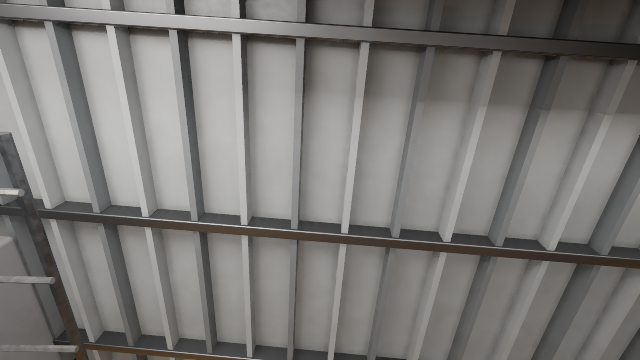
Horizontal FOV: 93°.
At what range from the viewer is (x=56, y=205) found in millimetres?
1983

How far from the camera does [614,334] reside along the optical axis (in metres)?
2.094

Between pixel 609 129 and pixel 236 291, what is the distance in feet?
8.322

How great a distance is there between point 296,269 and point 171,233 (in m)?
0.894

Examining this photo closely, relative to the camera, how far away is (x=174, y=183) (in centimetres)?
195.4

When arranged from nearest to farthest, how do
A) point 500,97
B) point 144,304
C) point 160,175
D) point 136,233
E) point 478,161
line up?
point 500,97, point 478,161, point 160,175, point 136,233, point 144,304

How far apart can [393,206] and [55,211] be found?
6.991 feet

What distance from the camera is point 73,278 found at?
7.126ft

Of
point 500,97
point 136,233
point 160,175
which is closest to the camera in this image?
point 500,97

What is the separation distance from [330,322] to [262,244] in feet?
2.760

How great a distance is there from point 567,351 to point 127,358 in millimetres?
3562

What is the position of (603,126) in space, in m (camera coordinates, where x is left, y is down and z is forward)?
(-1.446, -0.273, 1.563)

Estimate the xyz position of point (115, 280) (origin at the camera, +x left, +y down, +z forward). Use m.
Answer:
(1.439, 0.707, 2.157)

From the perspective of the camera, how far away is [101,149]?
1.890 meters

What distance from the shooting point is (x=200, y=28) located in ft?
4.829

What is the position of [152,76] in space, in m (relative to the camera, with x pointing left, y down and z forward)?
(0.929, -0.574, 1.701)

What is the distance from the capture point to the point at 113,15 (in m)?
1.471

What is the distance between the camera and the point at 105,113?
1799mm

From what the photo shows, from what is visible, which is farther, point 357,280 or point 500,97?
point 357,280

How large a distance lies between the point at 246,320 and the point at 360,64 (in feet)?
6.236

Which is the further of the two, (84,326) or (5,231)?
(84,326)

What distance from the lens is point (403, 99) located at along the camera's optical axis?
1.673 meters

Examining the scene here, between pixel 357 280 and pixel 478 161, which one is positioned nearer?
pixel 478 161
